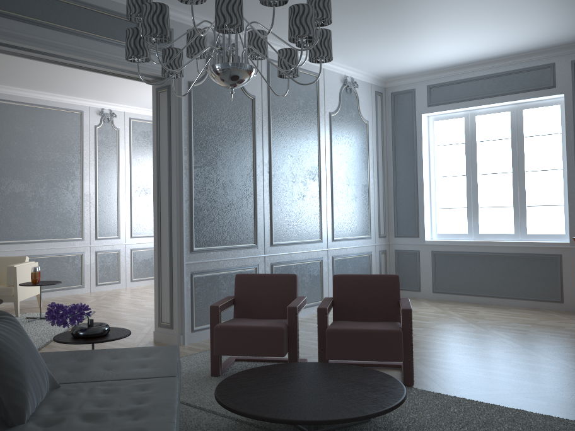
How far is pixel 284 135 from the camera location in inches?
220

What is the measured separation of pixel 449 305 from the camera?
6.30 metres

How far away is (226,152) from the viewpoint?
4.97 meters

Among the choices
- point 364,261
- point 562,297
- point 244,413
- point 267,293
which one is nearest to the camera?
point 244,413

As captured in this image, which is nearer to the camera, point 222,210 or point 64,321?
point 64,321

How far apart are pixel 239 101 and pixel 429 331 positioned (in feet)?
8.75

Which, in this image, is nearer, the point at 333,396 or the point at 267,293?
the point at 333,396

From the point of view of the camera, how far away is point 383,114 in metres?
7.08

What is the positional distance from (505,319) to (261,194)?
264 cm

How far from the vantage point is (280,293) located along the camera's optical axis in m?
3.91

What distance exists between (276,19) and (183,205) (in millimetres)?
1804

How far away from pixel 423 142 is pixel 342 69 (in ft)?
4.56

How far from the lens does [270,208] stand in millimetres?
5415

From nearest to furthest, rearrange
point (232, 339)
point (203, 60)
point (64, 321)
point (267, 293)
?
point (64, 321)
point (232, 339)
point (267, 293)
point (203, 60)

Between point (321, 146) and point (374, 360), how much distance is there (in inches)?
127

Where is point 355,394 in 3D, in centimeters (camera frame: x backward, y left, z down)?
(-251, -30, 79)

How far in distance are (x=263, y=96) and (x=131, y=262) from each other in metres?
4.19

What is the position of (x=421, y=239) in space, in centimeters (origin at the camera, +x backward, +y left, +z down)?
(-688, -164, 29)

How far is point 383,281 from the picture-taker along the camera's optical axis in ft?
12.4

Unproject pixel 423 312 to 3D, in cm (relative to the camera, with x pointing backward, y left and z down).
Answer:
(-589, -141, 101)

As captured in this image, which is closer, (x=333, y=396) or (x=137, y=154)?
(x=333, y=396)

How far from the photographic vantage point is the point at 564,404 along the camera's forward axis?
3043 millimetres

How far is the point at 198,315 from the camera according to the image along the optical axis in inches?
185
